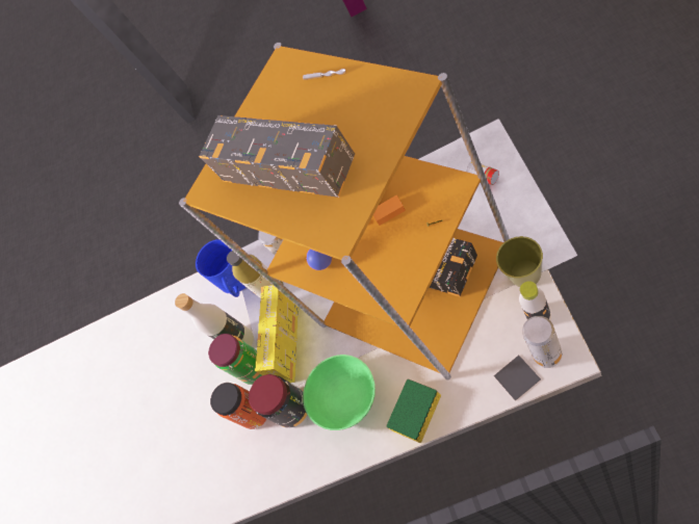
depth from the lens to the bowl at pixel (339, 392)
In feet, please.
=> 4.6
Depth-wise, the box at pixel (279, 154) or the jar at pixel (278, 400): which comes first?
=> box
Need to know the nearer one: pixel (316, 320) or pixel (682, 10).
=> pixel (316, 320)
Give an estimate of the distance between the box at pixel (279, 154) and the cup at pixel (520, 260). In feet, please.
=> 2.1
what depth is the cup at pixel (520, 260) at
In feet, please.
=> 4.5
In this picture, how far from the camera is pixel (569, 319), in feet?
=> 4.2
